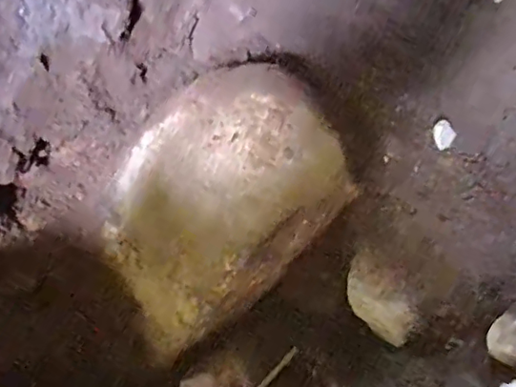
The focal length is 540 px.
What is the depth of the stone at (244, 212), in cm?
62.9
